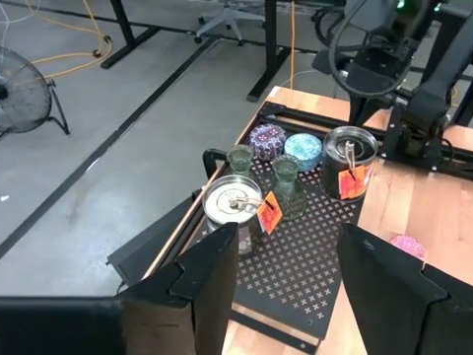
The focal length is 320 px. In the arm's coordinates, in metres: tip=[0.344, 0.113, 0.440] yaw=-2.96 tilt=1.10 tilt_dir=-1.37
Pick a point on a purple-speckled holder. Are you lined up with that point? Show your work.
Purple-speckled holder: pixel (267, 137)
Going straight down, the gripper lands: below the picture
Error right in the picture ~ -0.002 m
Error up in the picture ~ 0.363 m
Picture right, in the arm's axes = (cos(yaw), sin(yaw)) = (cos(-2.96), sin(-2.96)) = (-0.984, -0.181)
Picture up, in the arm's axes = (-sin(yaw), cos(yaw)) = (0.181, -0.984)
Move = error right * picture right + error up * picture up = -0.002 * (-0.984, -0.181) + 0.363 * (0.181, -0.984) = (0.068, -0.357) m
New position = tip + move = (0.344, 0.113) + (0.068, -0.357) = (0.412, -0.244) m
Distance to move = sqrt(0.068**2 + (-0.357)**2) = 0.363 m
Lined up (within 0.02 m)? 0.363 >= 0.02, so no
